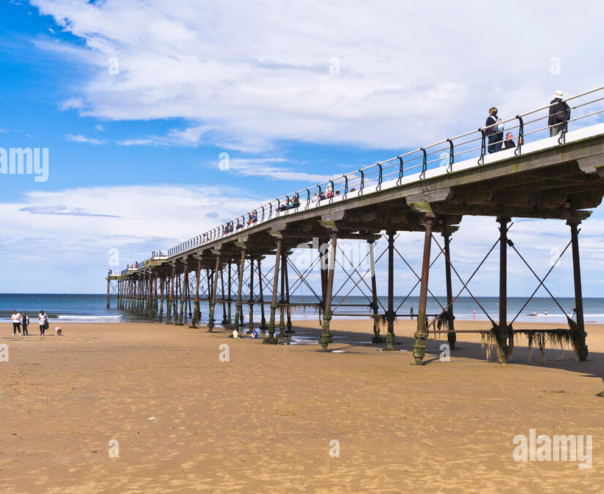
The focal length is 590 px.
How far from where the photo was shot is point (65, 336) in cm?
3856

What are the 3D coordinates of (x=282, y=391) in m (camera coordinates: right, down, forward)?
(-0.51, 3.73, 15.11)

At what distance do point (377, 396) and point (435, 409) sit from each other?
79.5 inches

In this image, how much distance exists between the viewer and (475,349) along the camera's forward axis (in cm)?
2864

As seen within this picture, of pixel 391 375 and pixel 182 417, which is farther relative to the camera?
pixel 391 375

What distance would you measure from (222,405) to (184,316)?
45.9 m

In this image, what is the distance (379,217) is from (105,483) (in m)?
22.1

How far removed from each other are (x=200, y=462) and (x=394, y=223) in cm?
2074

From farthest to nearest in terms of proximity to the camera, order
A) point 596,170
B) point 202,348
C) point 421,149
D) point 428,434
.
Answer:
1. point 202,348
2. point 421,149
3. point 596,170
4. point 428,434

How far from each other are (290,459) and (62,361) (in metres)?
16.3

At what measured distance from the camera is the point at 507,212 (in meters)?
22.8

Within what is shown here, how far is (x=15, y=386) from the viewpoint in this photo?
16.1 meters

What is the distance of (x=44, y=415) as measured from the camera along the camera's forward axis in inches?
477

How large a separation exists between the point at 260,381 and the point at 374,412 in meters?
5.37

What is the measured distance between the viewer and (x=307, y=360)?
2302 centimetres

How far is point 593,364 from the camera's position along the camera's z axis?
21.3 meters

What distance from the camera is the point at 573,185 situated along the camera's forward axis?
768 inches

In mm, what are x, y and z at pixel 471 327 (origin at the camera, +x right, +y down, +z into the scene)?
(15368, 7354, 52679)

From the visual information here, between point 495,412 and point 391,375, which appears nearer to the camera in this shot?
point 495,412

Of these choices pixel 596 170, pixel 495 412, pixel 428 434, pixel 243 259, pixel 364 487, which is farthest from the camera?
pixel 243 259

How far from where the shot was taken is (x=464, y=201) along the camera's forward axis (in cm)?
2146

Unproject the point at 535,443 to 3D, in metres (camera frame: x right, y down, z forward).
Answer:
(3.85, 3.24, 9.38)

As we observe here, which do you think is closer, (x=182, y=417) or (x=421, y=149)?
(x=182, y=417)
